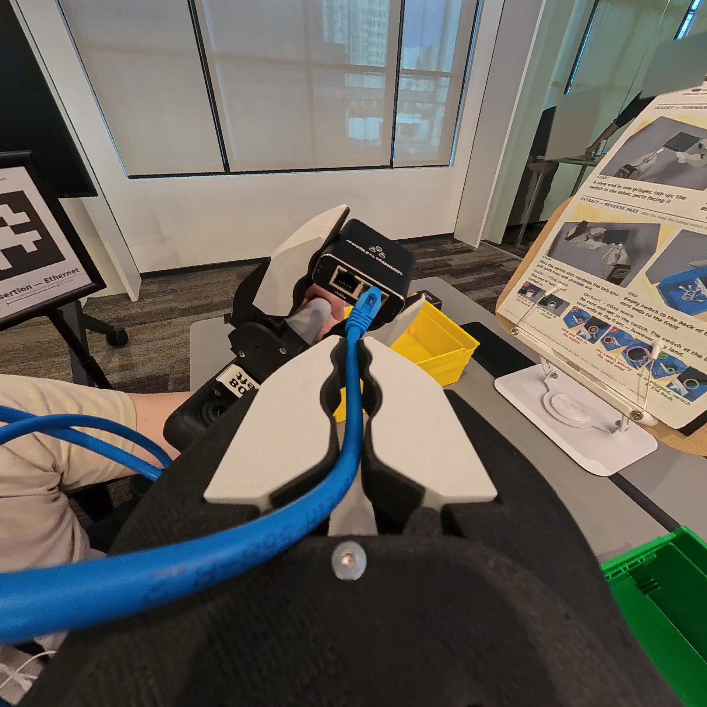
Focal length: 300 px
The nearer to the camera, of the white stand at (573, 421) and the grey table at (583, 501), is the grey table.
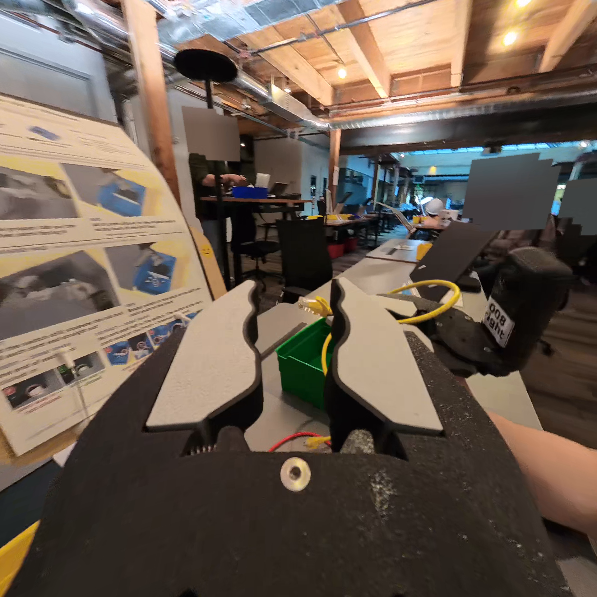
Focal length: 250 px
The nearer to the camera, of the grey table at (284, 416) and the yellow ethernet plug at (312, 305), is the yellow ethernet plug.
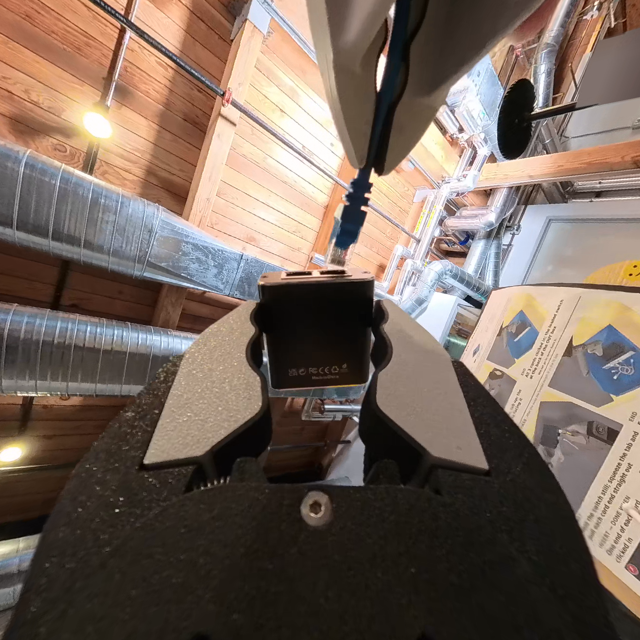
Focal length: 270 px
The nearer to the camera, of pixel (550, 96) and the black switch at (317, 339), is the black switch at (317, 339).
